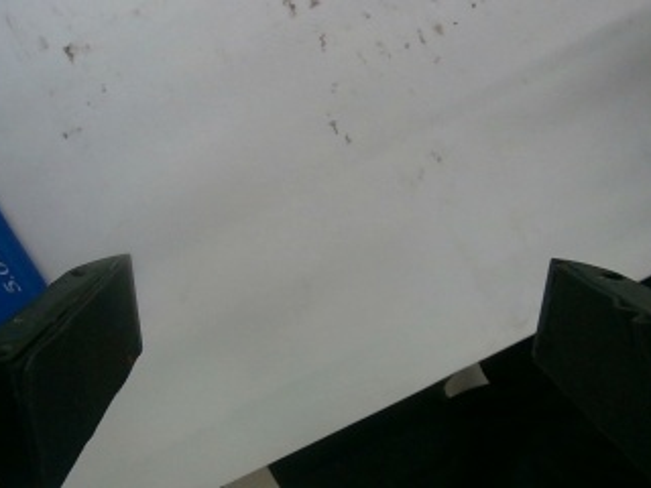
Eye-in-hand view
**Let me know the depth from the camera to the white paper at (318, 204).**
Approximately 250 millimeters.

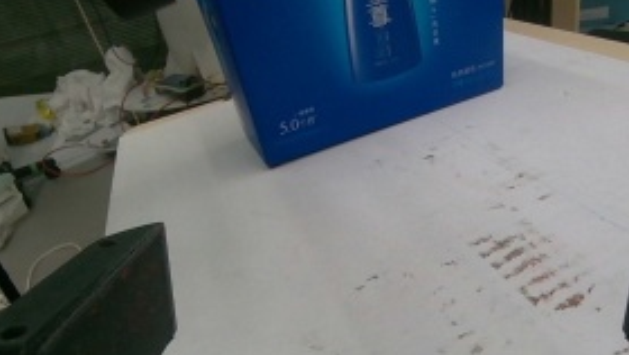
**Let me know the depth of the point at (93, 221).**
Approximately 2021 millimeters.

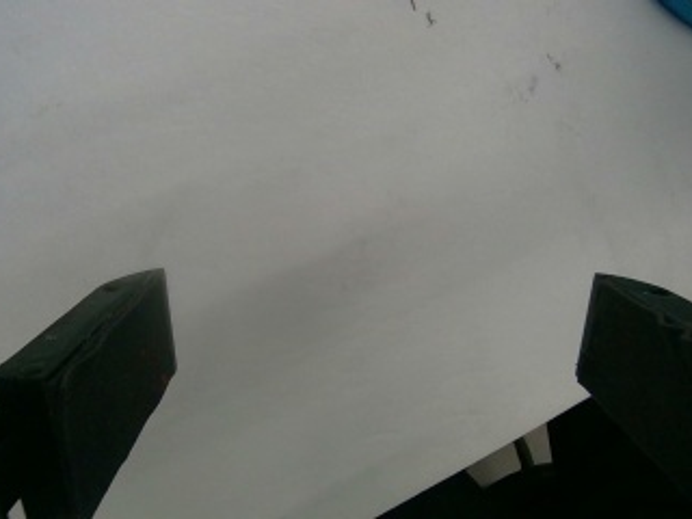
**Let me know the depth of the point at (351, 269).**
Approximately 164 millimeters.

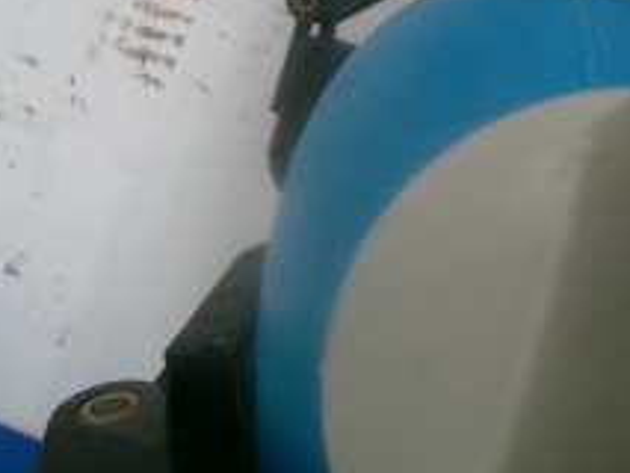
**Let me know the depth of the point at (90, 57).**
Approximately 333 millimeters.

